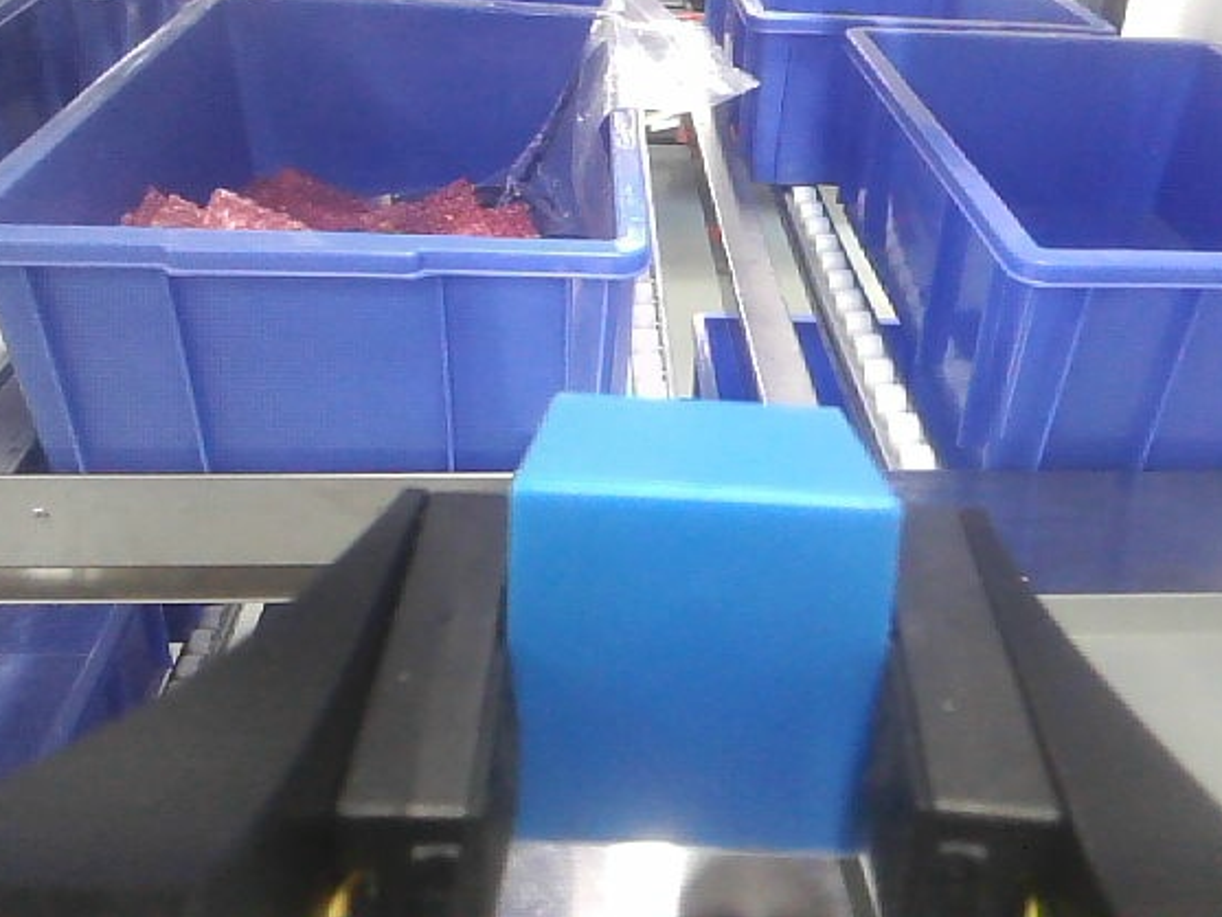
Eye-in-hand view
- How broad is the bright blue block? Tell me briefly.
- My estimate is 33 mm.
- Tell me how far into the scene the bright blue block sits, measured from the camera. Tell me briefly.
- Depth: 95 mm.
